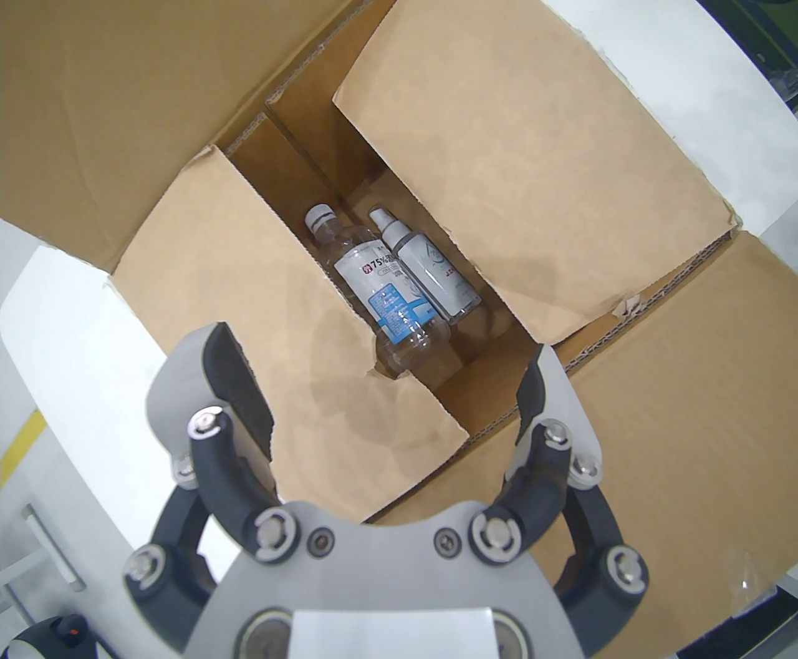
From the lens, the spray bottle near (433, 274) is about 11.0 in away.
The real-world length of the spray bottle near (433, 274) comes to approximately 5.5 in.
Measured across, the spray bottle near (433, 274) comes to 1.4 in.
